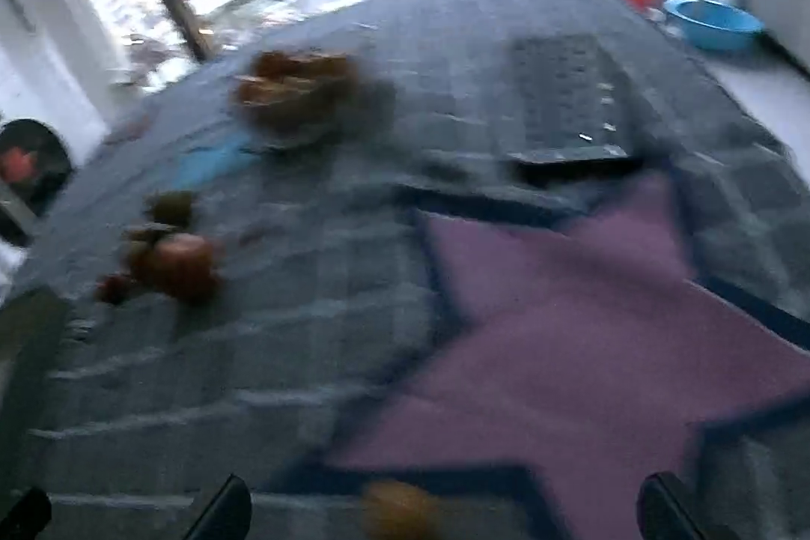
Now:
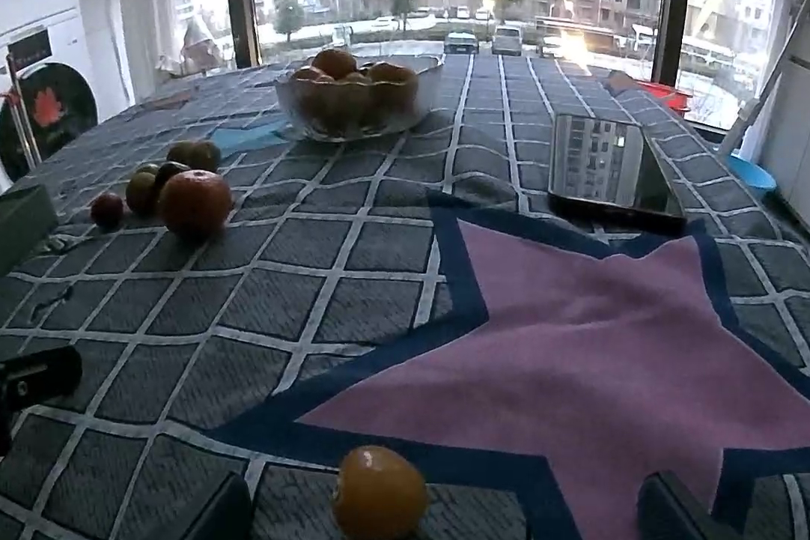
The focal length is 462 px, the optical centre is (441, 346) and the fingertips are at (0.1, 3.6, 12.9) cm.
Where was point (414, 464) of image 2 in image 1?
[426, 489]
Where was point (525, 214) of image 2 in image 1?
[489, 193]
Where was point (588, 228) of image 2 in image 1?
[553, 190]
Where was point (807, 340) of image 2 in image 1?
[786, 266]
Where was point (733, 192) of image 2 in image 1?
[702, 91]
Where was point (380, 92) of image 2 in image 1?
[322, 91]
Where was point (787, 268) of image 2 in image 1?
[760, 182]
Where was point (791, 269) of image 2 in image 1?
[765, 181]
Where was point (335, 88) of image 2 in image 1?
[278, 103]
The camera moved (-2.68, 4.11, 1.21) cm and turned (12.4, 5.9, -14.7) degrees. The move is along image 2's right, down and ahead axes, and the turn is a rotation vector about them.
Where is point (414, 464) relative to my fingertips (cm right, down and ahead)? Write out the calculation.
Same point in image 1: (426, 489)
Lens distortion: small
Corrected for the turn = (426, 489) rotated by (-12.4, -5.9, 14.7) degrees = (321, 594)
Parallax in y = 594 − 464 = 130 px
Pixels from centre = 594 − 346 = 248 px
Depth = (focal length × move down − pixels from centre × move ahead) / parallax = (462 × 4.11 − 248 × 1.21) / 130 = (1898.82 − 300.08) / 130 = 1598.74 / 130 = 12.3 cm
Right of the camera = (x − centre x) × depth / focal length = (414 − 441) × 12.3 / 462 = -0.7 cm
Down from the camera = (y − centre y) × depth / focal length = (464 − 346) × 12.3 / 462 = 3.1 cm
From the fingertips = (right, down, depth) − fingertips = (-0.7, 3.1, 12.3) − (0.1, 3.6, 12.9) = (-0.8, -0.5, -0.6) cm
If I closed now, would that point be between the fingertips? yes
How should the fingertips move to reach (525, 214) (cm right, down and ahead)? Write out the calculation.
Same point in image 1: (489, 193)
Lens distortion: small
Corrected for the turn = (489, 193) rotated by (-12.4, -5.9, 14.7) degrees = (463, 308)
Parallax in y = 308 − 214 = 94 px
Pixels from centre = 308 − 346 = -38 px
Depth = (focal length × move down − pixels from centre × move ahead) / parallax = (462 × 4.11 − (-38) × 1.21) / 94 = (1898.82 − (-45.98)) / 94 = 1944.8 / 94 = 20.7 cm
Right of the camera ≈ 3.9 cm
Down from the camera ≈ -6.2 cm
From the fingertips = (right, down, depth) − fingertips = (3.9, -6.2, 20.7) − (0.1, 3.6, 12.9) = (3.8, -9.8, 7.8) cm
If I closed now, would that point be between the fingertips? no
